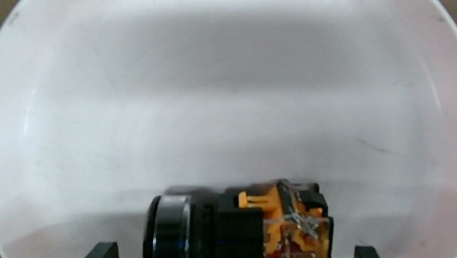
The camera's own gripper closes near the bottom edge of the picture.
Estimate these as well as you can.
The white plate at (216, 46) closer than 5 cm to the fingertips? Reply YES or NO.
NO
